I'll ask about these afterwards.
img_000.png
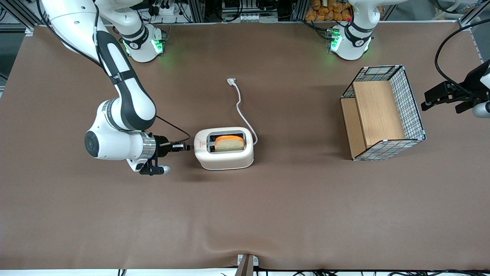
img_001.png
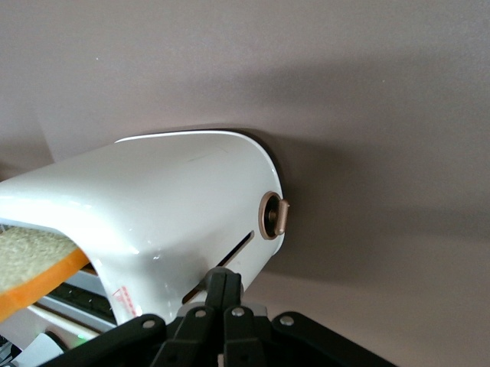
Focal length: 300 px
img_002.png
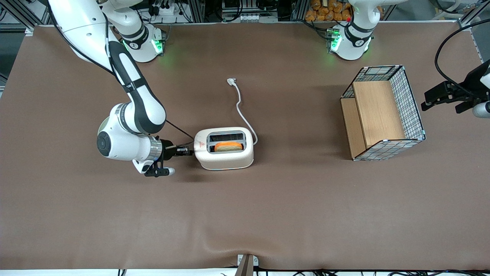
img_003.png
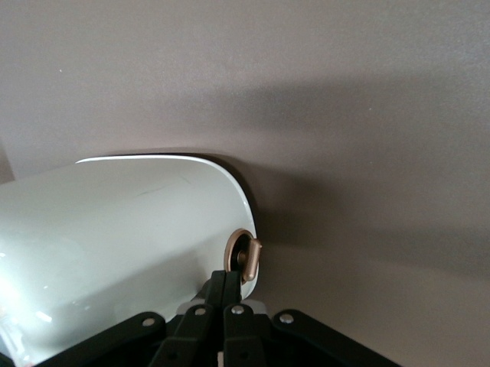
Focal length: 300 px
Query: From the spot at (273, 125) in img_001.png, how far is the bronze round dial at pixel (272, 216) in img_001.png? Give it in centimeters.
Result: 8.0
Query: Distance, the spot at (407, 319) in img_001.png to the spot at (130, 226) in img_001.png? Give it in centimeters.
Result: 25.6
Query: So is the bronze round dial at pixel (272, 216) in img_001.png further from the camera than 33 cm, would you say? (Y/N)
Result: N
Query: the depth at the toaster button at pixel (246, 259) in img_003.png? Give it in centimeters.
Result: 20.8
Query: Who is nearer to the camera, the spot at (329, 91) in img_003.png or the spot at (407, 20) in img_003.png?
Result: spot at (407, 20) in img_003.png
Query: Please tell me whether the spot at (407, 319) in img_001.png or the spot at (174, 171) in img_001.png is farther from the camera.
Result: spot at (407, 319) in img_001.png
